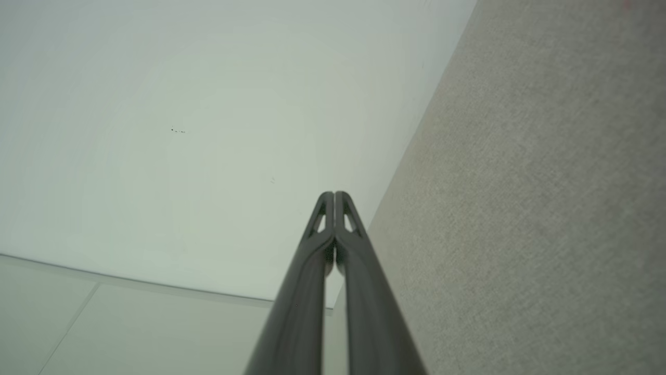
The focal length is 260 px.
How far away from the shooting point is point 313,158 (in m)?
0.666

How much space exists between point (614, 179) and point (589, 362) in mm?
95

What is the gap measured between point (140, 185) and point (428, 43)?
0.810 m

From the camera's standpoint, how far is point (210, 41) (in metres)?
0.519

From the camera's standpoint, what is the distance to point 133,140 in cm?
64.8

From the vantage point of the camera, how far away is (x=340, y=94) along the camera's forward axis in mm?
570

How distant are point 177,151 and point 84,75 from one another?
0.830ft

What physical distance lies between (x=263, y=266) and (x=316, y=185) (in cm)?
39.1

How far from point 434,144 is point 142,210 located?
82.3 centimetres

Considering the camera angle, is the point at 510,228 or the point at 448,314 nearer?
the point at 510,228

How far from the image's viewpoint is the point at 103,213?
740mm

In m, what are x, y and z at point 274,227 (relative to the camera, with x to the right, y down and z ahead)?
(-0.182, 0.137, 0.807)

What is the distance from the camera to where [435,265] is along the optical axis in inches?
10.04

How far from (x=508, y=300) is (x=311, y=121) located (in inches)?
20.68

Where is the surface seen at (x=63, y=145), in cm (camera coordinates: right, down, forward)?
(-68.5, -9.8, 61.5)

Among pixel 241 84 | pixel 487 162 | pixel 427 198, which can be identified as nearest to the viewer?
pixel 487 162

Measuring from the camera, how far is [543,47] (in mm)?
180

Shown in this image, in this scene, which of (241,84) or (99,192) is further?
(99,192)

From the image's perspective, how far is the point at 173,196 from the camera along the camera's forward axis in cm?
73.1

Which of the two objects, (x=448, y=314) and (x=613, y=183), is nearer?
(x=613, y=183)

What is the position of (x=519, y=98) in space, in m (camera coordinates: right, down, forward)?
(0.147, -0.067, 0.195)

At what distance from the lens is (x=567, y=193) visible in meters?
0.146

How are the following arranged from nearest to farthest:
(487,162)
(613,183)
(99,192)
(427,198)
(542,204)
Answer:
(613,183), (542,204), (487,162), (427,198), (99,192)
